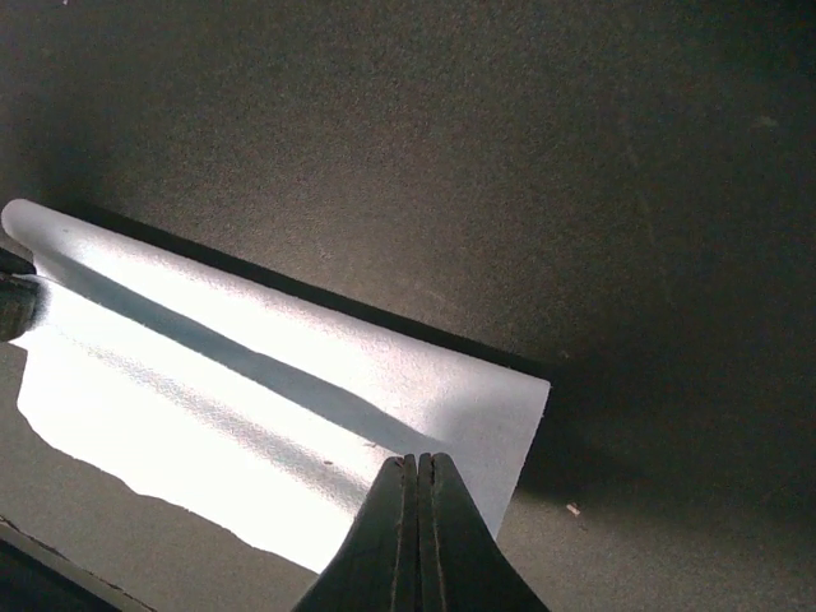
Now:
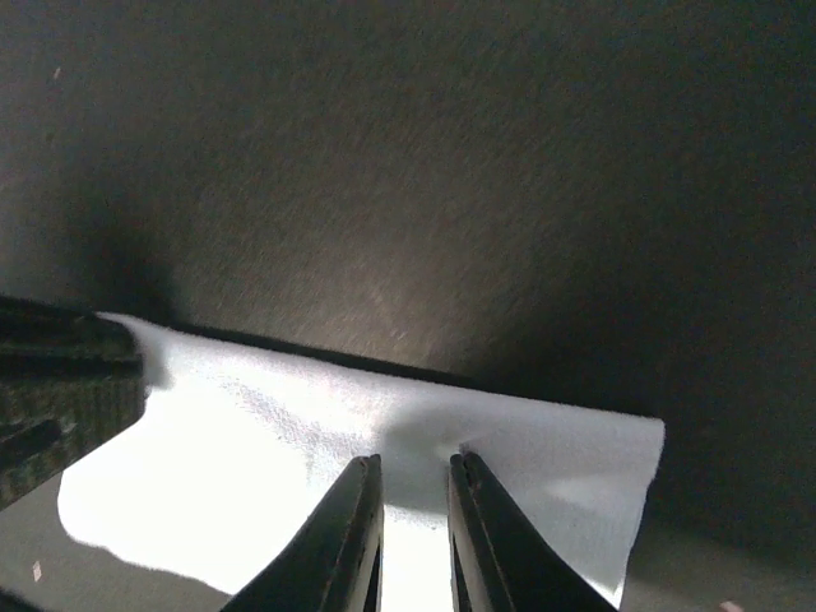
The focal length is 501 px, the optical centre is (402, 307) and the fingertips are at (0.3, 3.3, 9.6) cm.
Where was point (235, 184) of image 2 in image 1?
[206, 113]
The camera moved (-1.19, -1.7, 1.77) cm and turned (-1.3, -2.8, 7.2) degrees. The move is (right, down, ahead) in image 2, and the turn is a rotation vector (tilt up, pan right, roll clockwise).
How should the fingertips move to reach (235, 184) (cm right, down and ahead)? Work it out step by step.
In image 1: (206, 113)
Lens distortion: small
With the camera's turn undone = (206, 113) rotated by (1.3, 2.8, -7.2) degrees = (209, 128)
Shift in y = 128 - 184 = -56 px
Pixels from centre = 128 - 307 = -179 px
Depth = (focal length × move down - pixels from centre × move ahead) / shift = (501 × (-1.7) - (-179) × 1.77) / (-56) = (-851.7 - (-316.83)) / (-56) = -534.87 / (-56) = 9.6 cm
Right of the camera = (x - centre x) × depth / focal length = (235 - 402) × 9.6 / 501 = -3.2 cm
Down from the camera = (y - centre y) × depth / focal length = (184 - 307) × 9.6 / 501 = -2.4 cm
Offset = (right, down, depth) - fingertips = (-3.2, -2.4, 9.6) - (0.3, 3.3, 9.6) = (-3.5, -5.7, 0.0) cm
If I closed now, would that point be between the fingertips? no
